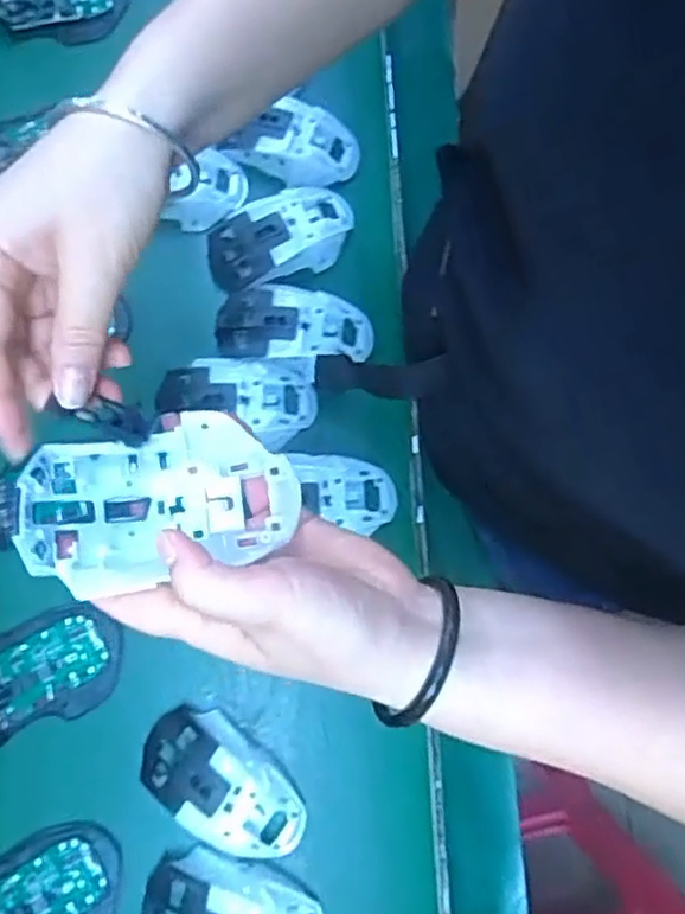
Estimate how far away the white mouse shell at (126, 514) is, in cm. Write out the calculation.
Edges: (11, 544), (296, 476)
Physical span ≈ 12.5 cm
Span in pixels = √((296 - 11)² + (544 - 476)²) = 293 px
Focal length ≈ 760 px
Distance from the camera = focal length · physical span / span in pixels = 760 · 12.5 / 293 = 32.4 cm
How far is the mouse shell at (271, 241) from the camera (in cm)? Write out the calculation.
Edges: (207, 253), (354, 220)
Physical span ≈ 11.7 cm
Span in pixels = √((354 - 207)² + (253 - 220)²) = 151 px
Distance from the camera = focal length · physical span / span in pixels = 760 · 11.7 / 151 = 58.9 cm
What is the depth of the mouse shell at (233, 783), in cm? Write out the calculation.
Edges: (151, 728), (296, 849)
Physical span ≈ 12.6 cm
Span in pixels = √((296 - 151)² + (849 - 728)²) = 189 px
Distance from the camera = focal length · physical span / span in pixels = 760 · 12.6 / 189 = 50.7 cm
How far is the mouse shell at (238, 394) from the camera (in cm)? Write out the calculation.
Edges: (155, 401), (318, 405)
Physical span ≈ 12.0 cm
Span in pixels = √((318 - 155)² + (405 - 401)²) = 163 px
Distance from the camera = focal length · physical span / span in pixels = 760 · 12.0 / 163 = 56.0 cm
